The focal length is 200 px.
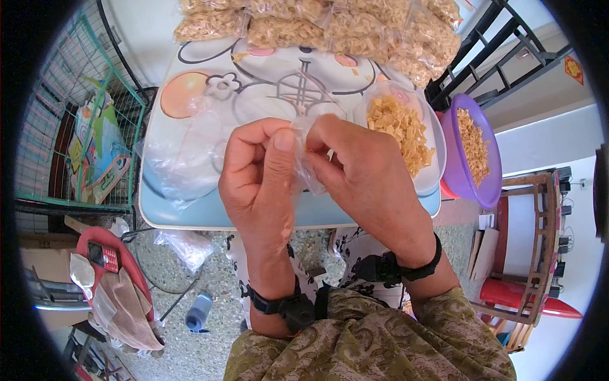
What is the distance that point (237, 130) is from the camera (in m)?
0.138

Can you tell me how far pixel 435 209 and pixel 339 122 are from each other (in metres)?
0.361

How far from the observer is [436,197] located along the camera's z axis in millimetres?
382

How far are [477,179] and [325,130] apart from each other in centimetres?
69.7

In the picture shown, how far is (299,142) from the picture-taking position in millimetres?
156

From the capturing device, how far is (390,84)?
0.368 m

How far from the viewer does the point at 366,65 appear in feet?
1.170

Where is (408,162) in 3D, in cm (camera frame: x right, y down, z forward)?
(14.5, -4.3, 26.9)

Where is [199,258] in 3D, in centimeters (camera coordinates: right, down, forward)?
(-42.1, 25.2, 61.3)

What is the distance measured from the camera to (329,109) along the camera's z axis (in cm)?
31.3

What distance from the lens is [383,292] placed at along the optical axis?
40.0 cm

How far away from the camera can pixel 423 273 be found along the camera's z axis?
190 mm

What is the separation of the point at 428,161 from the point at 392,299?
33.2cm

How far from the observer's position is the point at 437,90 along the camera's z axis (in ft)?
3.748

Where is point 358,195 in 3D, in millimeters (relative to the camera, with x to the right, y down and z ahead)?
(35, 3, 145)
